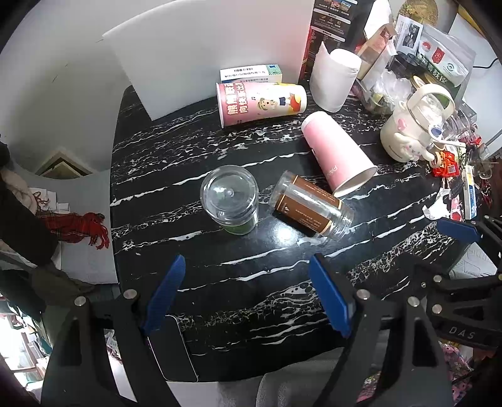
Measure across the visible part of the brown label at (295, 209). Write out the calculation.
Actual span ≈ 8.5 cm
Opposite edges: (277, 200), (328, 228)
Apparent span = √((328 - 277)² + (228 - 200)²) = 58 px
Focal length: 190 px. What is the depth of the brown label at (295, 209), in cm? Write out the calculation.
Distance from the camera = focal length · actual span / apparent span = 190 · 8.5 / 58 = 27.8 cm
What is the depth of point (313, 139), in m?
0.31
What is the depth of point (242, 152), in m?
0.36
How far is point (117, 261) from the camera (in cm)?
30.8
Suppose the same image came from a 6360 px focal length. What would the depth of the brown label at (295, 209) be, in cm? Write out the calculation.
Distance from the camera = focal length · actual span / apparent span = 6360 · 8.5 / 58 = 932.1 cm
